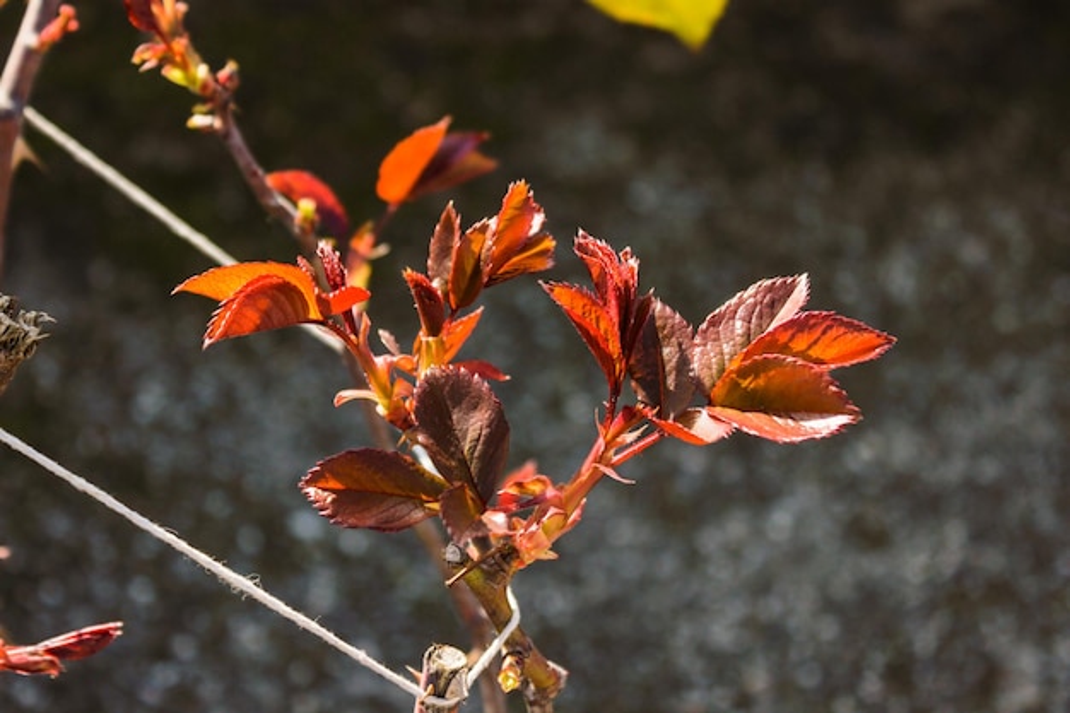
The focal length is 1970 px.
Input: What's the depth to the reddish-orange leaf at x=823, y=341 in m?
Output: 0.357
